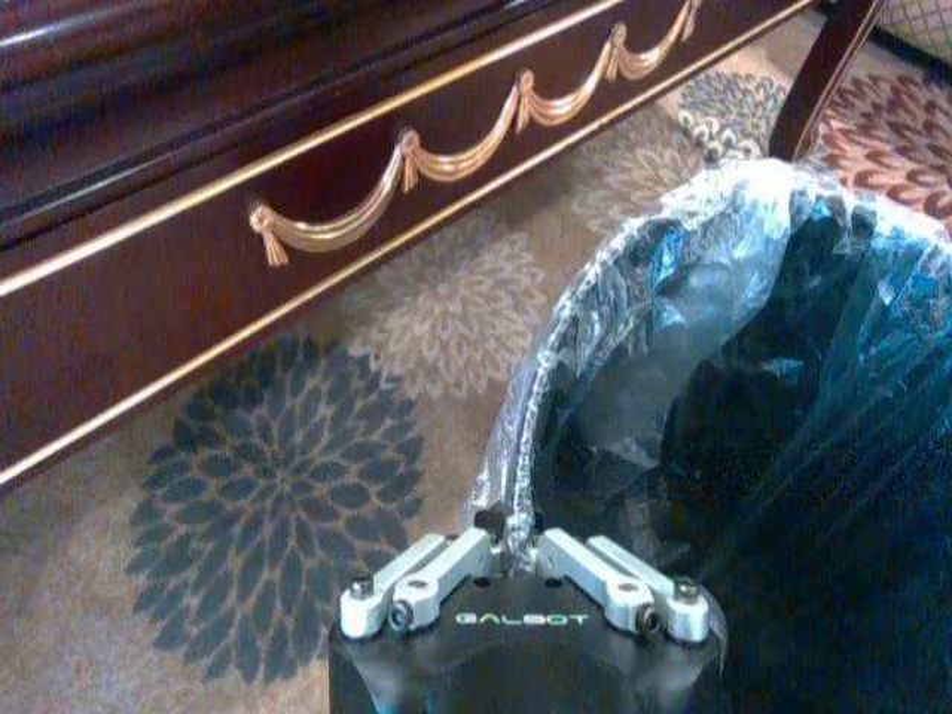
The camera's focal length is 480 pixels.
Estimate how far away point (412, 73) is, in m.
0.335
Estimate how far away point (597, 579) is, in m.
0.135
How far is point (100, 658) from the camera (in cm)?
55.2
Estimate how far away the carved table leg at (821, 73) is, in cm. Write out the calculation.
Physical size: about 6.5 cm
Opposite edges: (803, 64), (837, 82)
Size in pixels = sqrt((837 - 803)^2 + (82 - 64)^2) = 38 px
Depth = focal length * physical size / size in pixels = 480 * 6.5 / 38 = 82.1 cm
